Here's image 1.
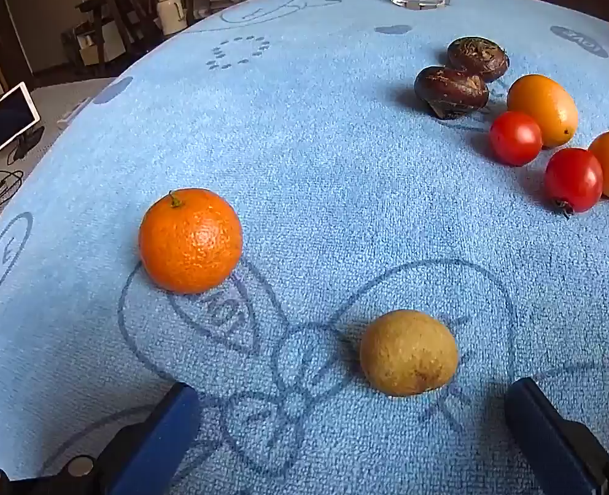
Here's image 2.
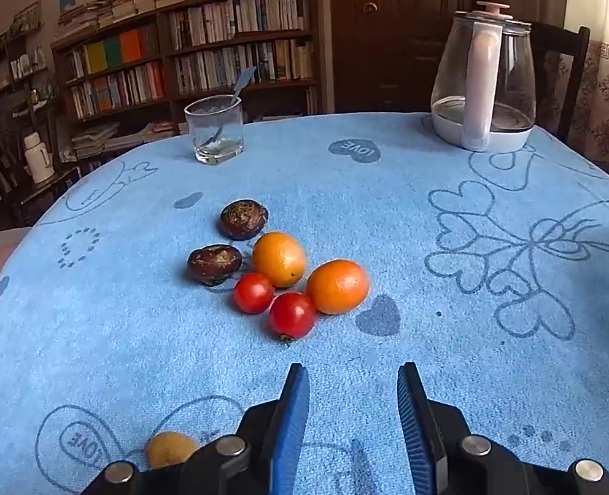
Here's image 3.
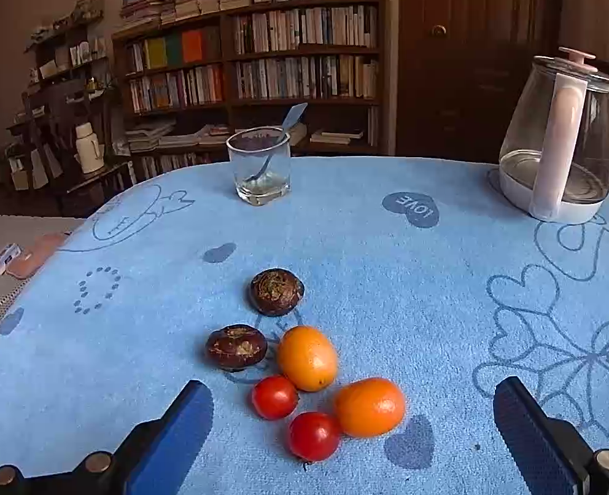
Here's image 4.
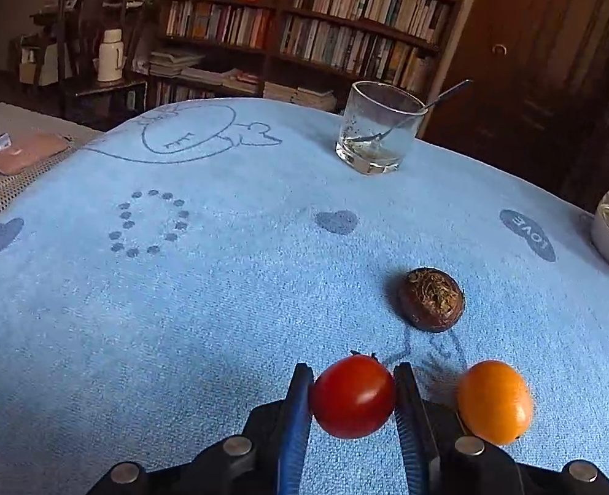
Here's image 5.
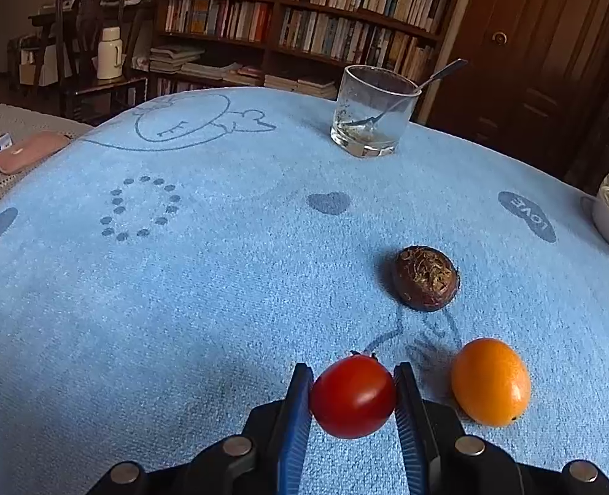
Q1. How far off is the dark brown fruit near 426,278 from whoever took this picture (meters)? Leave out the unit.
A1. 0.199

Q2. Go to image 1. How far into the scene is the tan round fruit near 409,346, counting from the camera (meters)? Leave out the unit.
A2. 0.092

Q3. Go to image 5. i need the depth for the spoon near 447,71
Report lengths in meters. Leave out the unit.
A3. 0.281

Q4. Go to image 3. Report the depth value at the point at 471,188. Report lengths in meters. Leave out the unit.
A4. 0.441

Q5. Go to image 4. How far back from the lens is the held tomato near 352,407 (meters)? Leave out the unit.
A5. 0.102

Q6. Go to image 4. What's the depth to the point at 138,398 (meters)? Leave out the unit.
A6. 0.141

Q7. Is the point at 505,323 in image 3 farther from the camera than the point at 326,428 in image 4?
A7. yes

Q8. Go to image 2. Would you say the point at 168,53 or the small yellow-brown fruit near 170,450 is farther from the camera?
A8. point at 168,53

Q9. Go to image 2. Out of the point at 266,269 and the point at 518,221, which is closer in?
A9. point at 266,269

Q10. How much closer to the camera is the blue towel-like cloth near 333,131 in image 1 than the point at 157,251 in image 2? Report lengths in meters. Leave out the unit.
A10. 0.133

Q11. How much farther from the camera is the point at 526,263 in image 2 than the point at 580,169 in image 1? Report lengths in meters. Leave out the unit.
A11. 0.141

